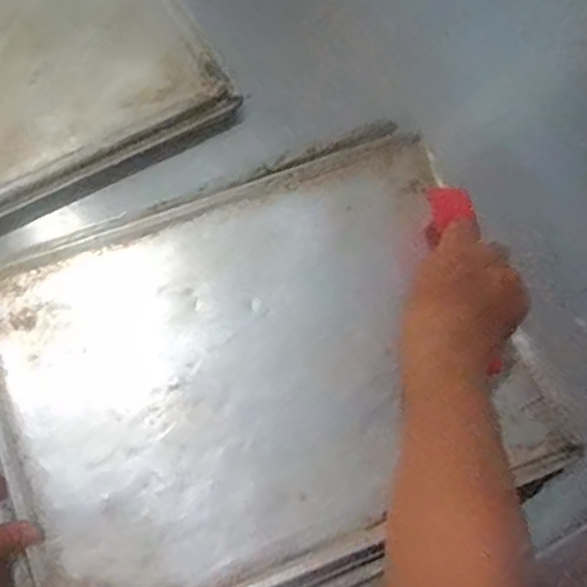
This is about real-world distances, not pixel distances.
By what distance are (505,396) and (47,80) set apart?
0.518 metres

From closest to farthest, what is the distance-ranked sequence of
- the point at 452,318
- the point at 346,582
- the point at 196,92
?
the point at 452,318, the point at 346,582, the point at 196,92

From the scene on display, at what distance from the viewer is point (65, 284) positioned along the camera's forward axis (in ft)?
1.909

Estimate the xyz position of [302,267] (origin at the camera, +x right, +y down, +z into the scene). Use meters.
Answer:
(0.007, -0.023, 0.606)

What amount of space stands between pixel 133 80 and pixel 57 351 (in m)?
0.274

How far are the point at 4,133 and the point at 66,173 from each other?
0.236ft

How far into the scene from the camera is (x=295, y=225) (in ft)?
2.022

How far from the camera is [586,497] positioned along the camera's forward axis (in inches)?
24.56

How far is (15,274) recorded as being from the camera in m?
0.575

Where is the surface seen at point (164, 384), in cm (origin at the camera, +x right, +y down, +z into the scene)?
(-11.1, 7.8, 56.6)

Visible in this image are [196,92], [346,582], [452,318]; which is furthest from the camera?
[196,92]

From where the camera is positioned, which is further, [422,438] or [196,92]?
[196,92]

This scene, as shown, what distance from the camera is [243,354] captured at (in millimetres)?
581

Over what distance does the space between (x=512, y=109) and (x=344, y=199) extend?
422 mm

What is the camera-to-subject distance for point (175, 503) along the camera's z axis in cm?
53.9

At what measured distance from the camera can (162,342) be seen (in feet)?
1.895

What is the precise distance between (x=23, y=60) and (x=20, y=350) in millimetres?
290

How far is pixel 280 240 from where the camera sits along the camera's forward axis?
61.1cm

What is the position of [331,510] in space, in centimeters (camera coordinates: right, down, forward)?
(3.0, 17.6, 54.3)

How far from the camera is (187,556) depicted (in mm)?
522

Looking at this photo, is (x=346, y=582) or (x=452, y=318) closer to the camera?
(x=452, y=318)

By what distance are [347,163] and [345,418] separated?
23.9cm

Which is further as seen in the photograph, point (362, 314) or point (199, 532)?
point (362, 314)
